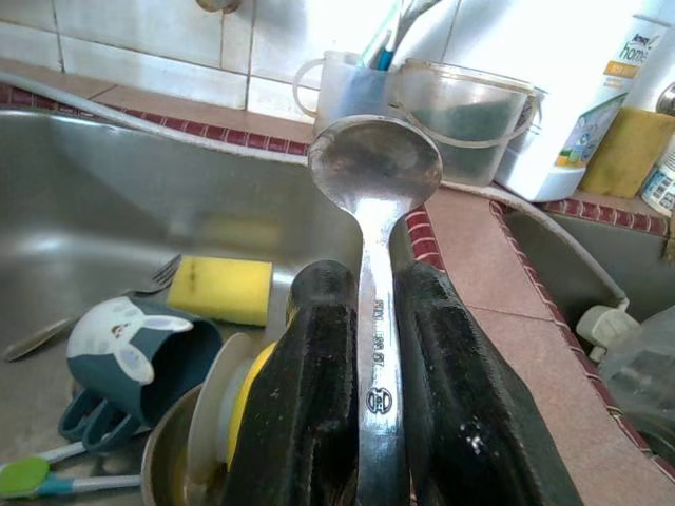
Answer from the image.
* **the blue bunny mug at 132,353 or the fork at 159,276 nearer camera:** the blue bunny mug
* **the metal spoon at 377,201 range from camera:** 123 mm
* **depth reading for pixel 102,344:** 295 mm
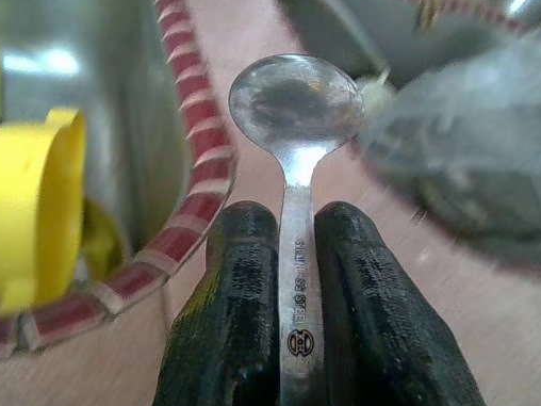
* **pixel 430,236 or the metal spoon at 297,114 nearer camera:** the metal spoon at 297,114
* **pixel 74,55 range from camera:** 368 mm
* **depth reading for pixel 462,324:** 169 mm
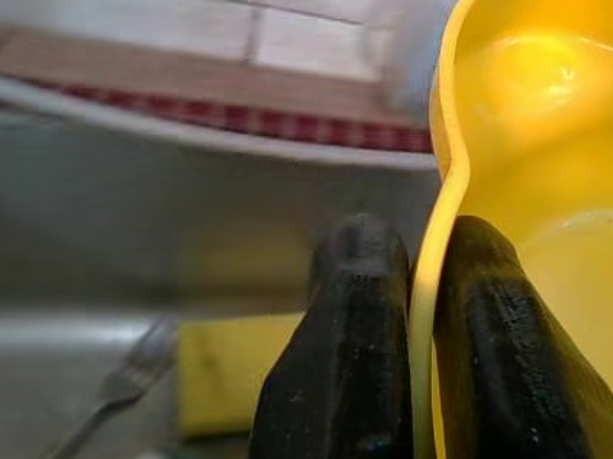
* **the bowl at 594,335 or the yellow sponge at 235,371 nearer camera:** the bowl
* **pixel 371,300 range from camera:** 72 mm
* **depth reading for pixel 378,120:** 348 mm
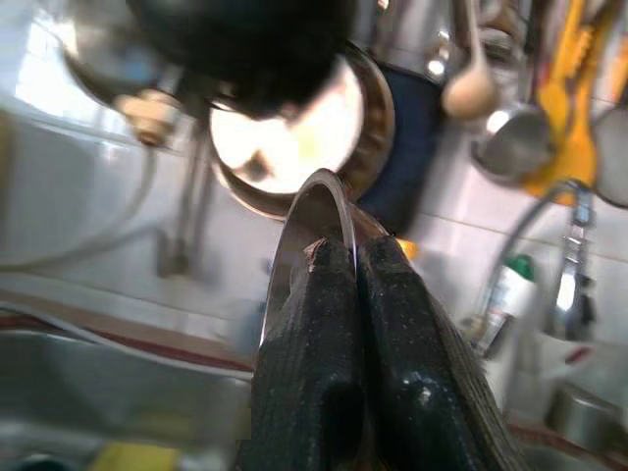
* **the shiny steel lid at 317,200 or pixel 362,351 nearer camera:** pixel 362,351
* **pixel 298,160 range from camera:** 540 mm
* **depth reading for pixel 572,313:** 435 mm
